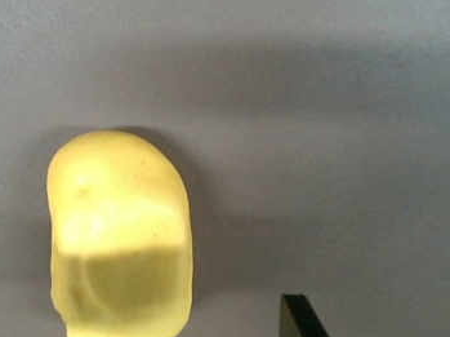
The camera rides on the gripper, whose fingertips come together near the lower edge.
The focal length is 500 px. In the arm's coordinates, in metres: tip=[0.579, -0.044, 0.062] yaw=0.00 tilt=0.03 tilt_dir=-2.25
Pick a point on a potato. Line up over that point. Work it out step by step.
Potato: pixel (119, 207)
Where the gripper would land: (136, 311)
Error right in the image ≈ -0.005 m
Error up in the image ≈ 0.038 m
Image right, in the arm's axes = (cos(yaw), sin(yaw)) = (cos(0.00), sin(0.00)) = (1.000, 0.000)
Image up, in the arm's axes = (-sin(yaw), cos(yaw)) = (0.000, 1.000)
Move = error right × image right + error up × image up = -0.005 × (1.000, 0.000) + 0.038 × (0.000, 1.000) = (-0.005, 0.038) m
New position = tip + move = (0.579, -0.044) + (-0.005, 0.038) = (0.574, -0.006) m
Length of the move = √((-0.005)² + 0.038²) = 0.038 m
Lined up before moving (within 0.02 m)? 0.038 ≥ 0.02, so no
